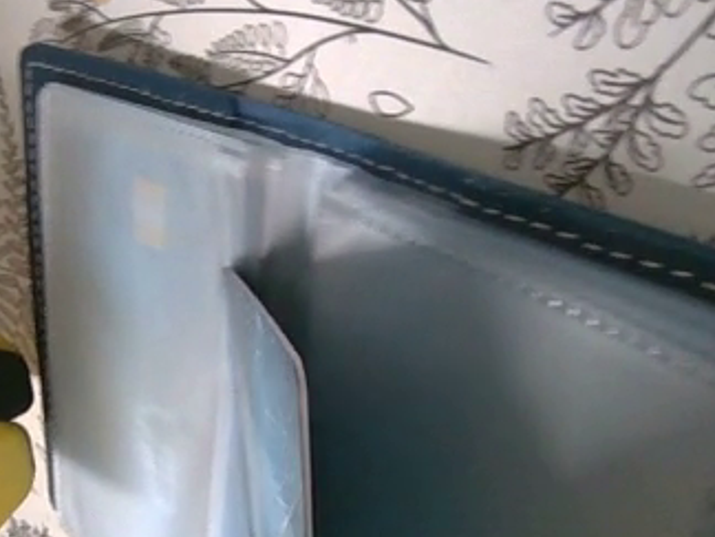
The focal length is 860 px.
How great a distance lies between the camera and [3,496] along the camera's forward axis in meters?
0.158

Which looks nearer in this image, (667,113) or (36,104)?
(667,113)

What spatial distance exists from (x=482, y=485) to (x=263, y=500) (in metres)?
0.034

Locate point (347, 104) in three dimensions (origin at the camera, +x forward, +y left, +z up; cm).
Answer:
(11.4, 0.1, 2.1)

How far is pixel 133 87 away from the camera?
0.140 metres

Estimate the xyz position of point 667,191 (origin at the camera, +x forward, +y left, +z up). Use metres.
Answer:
(0.086, -0.030, 0.007)

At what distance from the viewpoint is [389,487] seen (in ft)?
0.357

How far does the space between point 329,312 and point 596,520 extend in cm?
4.3

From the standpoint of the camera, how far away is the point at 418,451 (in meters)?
0.105

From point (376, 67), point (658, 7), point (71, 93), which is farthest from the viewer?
point (71, 93)

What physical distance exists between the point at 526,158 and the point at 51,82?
98mm

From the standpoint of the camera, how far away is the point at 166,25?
5.49 inches

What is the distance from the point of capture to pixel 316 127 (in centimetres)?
11.6

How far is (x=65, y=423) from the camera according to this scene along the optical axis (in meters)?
0.172

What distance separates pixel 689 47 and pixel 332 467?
0.219ft

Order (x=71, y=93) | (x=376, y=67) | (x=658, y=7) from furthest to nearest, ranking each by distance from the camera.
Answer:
1. (x=71, y=93)
2. (x=376, y=67)
3. (x=658, y=7)

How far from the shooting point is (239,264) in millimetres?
124

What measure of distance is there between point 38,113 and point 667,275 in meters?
0.119

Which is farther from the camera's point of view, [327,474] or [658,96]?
[327,474]

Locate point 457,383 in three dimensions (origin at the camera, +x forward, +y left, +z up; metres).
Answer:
(0.100, -0.011, -0.013)

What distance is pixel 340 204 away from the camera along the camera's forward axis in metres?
0.111

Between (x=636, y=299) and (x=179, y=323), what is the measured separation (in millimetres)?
75

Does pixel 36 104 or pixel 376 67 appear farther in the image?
pixel 36 104
